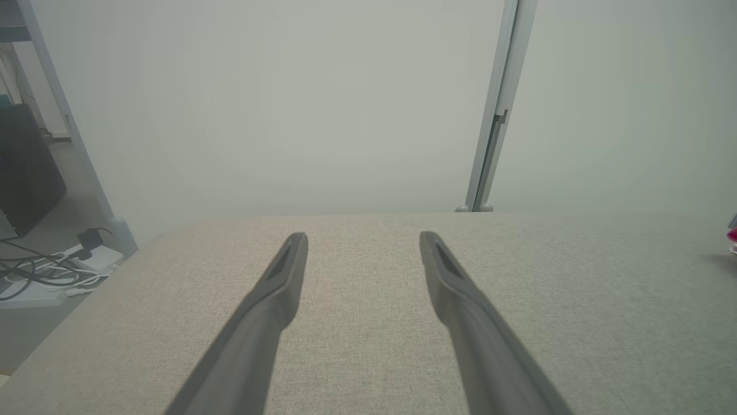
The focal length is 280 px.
Work out which of the point at 385,322 and the point at 512,276 is closer to the camera. -> The point at 385,322.
Calculate the distance from the point at 431,140 to the point at 512,276. -> 0.475m.
How far is the point at 385,322 located from the point at 459,208? -> 0.623m.
Along the viewing direction, how far away is the point at 82,257? -> 0.884m.
When you look at this photo, can you tell me which of the two, the point at 174,253 or the point at 507,136, is positioned farther away from the camera that took it? -> The point at 507,136.
I want to know how far the point at 431,140 is from the camera. -> 0.730m.
How far from the camera would you say the point at 459,208 is? -> 0.838m.
